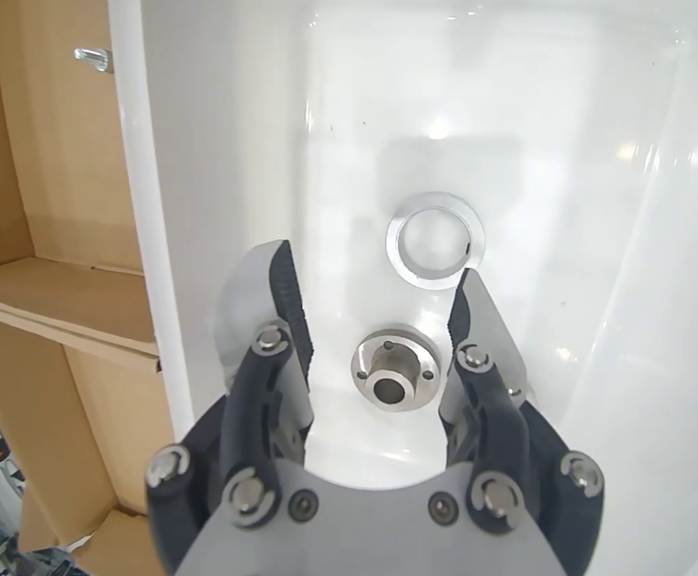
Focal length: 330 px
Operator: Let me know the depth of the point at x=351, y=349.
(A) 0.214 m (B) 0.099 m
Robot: A
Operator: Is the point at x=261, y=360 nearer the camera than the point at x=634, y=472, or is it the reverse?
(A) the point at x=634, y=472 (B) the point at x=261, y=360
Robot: B
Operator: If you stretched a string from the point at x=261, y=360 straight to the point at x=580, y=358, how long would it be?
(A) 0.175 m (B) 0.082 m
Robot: A
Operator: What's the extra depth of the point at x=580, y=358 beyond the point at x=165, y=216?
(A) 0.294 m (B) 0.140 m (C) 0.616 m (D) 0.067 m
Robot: D
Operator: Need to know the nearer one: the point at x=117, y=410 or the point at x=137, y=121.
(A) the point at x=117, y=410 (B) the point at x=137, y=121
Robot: B
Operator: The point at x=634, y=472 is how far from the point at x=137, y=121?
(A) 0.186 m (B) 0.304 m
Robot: B
